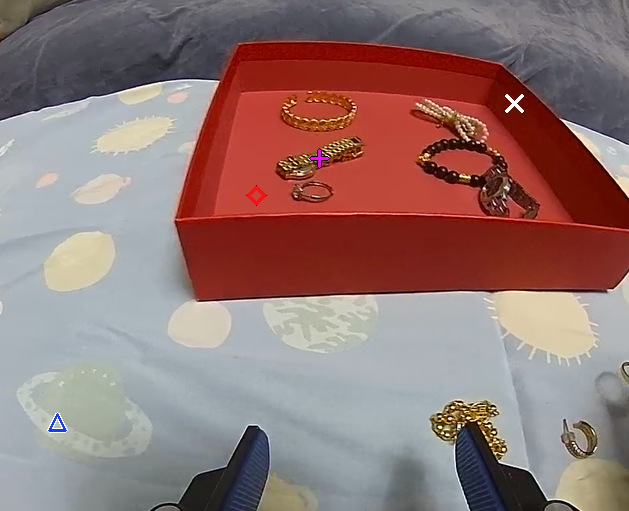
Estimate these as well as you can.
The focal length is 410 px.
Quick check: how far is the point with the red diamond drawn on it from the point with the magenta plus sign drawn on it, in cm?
5.2
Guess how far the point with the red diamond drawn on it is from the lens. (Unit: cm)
24.1
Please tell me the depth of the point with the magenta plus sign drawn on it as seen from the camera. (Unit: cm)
26.5
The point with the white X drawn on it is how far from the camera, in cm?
31.4
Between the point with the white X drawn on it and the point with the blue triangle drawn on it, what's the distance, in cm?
38.7
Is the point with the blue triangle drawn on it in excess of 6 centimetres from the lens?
Yes.
